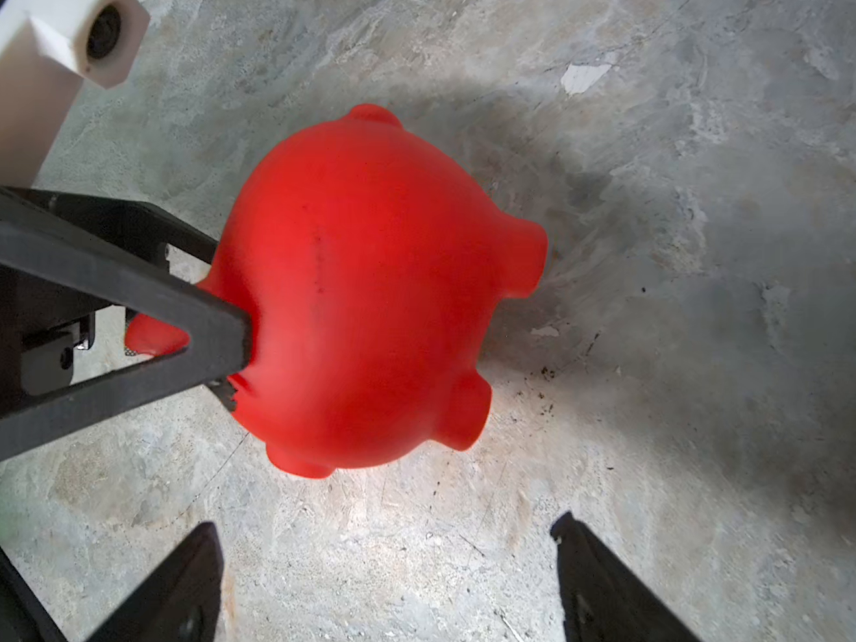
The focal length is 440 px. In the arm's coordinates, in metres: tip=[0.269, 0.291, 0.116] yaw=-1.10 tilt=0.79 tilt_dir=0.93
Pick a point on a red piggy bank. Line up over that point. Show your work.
Red piggy bank: pixel (369, 262)
Spot straight below the gripper: (483, 475)
Gap right in the picture ≈ -0.008 m
Gap up in the picture ≈ 0.064 m
Picture right, in the arm's axes = (cos(yaw), sin(yaw)) = (cos(-1.10), sin(-1.10)) = (0.454, -0.891)
Picture up, in the arm's axes = (-sin(yaw), cos(yaw)) = (0.891, 0.454)
Move = gap right * picture right + gap up * picture up = -0.008 * (0.454, -0.891) + 0.064 * (0.891, 0.454) = (0.053, 0.036) m
Target = tip + move = (0.269, 0.291) + (0.053, 0.036) = (0.322, 0.327) m
Distance to move = sqrt(0.053^2 + 0.036^2) = 0.064 m
Lined up before the move (within 0.02 m)? 0.064 >= 0.02, so no
